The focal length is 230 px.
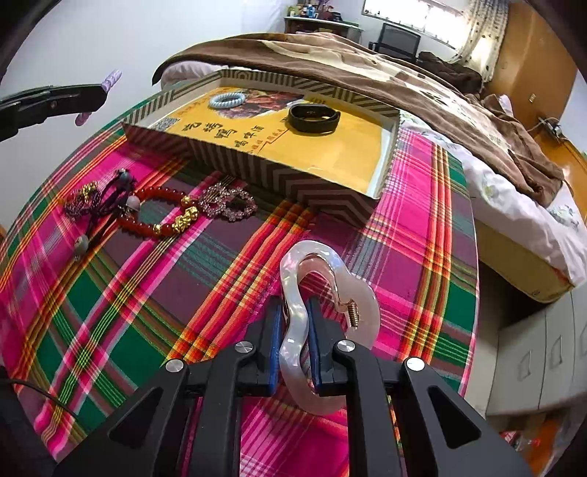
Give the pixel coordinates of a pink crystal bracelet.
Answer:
(227, 203)

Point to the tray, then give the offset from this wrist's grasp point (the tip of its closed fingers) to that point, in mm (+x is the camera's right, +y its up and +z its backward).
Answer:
(279, 175), offset (-11, 91, -40)

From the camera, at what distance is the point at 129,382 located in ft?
0.32

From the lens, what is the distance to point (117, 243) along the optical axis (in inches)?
5.88

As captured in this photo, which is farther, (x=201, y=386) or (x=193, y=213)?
(x=193, y=213)

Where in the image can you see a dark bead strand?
[95,201]

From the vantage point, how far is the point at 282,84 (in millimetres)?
306

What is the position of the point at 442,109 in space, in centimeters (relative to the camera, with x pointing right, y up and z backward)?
(56.1, 50.9, -58.3)

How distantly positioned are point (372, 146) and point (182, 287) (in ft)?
0.83

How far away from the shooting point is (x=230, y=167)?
0.613 feet

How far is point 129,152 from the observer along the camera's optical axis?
21.6cm

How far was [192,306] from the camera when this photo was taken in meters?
0.13

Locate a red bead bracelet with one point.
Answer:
(157,212)

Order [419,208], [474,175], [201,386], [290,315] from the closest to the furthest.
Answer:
[201,386]
[290,315]
[419,208]
[474,175]

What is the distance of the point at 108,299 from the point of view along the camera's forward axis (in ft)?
0.41

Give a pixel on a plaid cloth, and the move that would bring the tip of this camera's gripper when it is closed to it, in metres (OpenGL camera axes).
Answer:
(110, 330), offset (-0.129, -0.023, 0.016)

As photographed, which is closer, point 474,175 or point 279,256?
point 279,256

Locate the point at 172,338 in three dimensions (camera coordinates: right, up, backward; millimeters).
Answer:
(-75, -58, -119)

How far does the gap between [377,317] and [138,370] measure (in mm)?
148

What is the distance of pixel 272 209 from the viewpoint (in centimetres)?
18.0

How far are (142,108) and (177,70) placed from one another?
545 mm

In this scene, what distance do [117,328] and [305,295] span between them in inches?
5.34
